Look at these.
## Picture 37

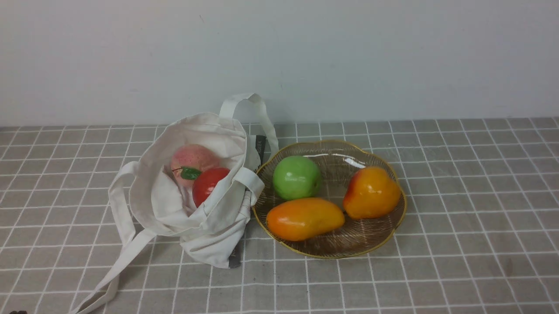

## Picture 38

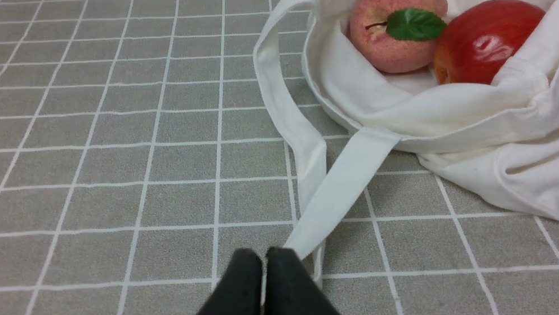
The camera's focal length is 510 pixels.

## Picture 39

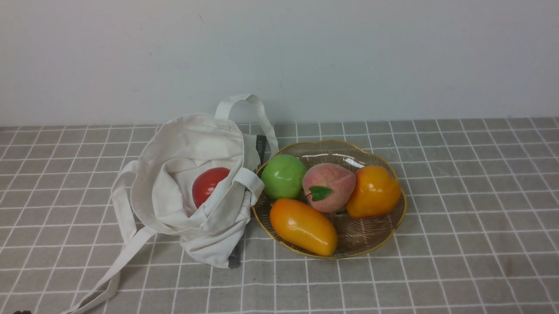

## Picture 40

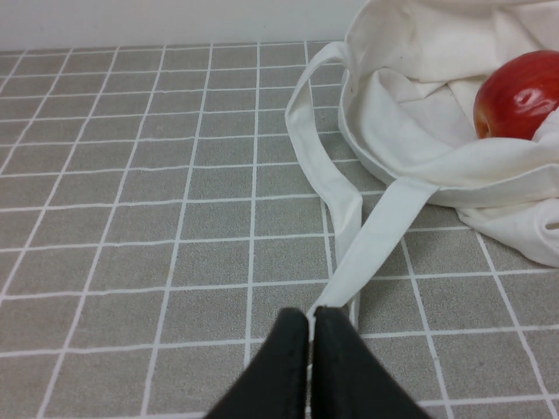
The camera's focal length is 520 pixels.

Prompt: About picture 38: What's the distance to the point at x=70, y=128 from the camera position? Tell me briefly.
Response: I'd say 36.5 centimetres.

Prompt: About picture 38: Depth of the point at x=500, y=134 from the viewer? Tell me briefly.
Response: Looks like 30.2 centimetres.

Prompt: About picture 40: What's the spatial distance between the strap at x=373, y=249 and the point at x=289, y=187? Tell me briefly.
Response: roughly 10.3 centimetres

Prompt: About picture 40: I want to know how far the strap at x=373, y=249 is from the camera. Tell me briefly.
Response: I'd estimate 28.4 centimetres.

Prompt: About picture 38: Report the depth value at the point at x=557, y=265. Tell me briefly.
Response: Roughly 28.6 centimetres.

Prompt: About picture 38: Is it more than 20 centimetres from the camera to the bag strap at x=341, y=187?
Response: Yep

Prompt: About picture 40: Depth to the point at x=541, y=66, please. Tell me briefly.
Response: Roughly 32.9 centimetres.

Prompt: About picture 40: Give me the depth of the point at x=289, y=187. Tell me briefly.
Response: I'd estimate 36.9 centimetres.

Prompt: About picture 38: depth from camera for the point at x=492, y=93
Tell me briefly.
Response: Roughly 29.2 centimetres.

